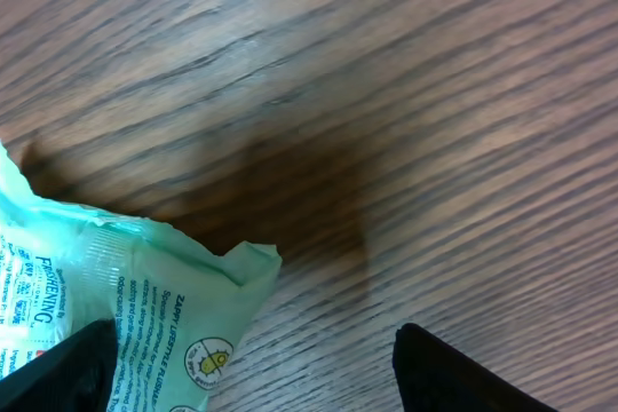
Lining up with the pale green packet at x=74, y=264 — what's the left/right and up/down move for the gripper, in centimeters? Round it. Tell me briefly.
5 cm left and 2 cm up.

